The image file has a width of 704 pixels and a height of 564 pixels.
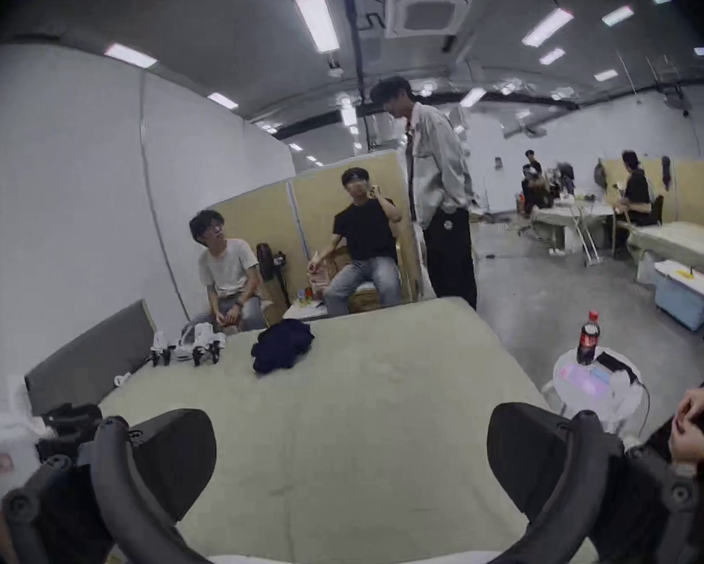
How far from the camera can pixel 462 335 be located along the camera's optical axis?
2.632 feet

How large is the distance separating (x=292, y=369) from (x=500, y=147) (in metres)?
8.41

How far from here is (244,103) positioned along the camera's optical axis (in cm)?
547.4

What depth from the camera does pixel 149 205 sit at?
1.53m

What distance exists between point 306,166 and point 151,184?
5.56m

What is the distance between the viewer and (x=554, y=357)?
3.531 feet

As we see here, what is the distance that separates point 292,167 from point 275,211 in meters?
4.33

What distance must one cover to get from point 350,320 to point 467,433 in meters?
0.79

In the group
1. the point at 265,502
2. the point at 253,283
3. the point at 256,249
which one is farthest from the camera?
the point at 256,249

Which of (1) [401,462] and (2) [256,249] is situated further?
(2) [256,249]

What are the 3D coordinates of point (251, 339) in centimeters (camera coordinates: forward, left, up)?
(120.3, 53.5, -30.3)

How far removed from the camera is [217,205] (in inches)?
82.05

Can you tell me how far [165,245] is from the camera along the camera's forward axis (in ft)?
5.52

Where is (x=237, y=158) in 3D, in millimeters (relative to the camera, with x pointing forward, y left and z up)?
(3102, 1695, 1850)

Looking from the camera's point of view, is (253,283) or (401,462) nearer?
(401,462)

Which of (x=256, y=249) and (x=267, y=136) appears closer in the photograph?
(x=256, y=249)

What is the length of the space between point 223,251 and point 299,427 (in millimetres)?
1444

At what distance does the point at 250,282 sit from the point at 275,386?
1.03m

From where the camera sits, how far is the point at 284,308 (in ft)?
7.29

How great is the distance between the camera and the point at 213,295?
167.0 cm

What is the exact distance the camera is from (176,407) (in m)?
0.72

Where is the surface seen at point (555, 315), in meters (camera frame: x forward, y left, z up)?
(1.426, -1.549, -0.235)

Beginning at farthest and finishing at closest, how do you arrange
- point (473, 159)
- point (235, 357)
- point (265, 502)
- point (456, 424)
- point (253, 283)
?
point (473, 159), point (253, 283), point (235, 357), point (456, 424), point (265, 502)
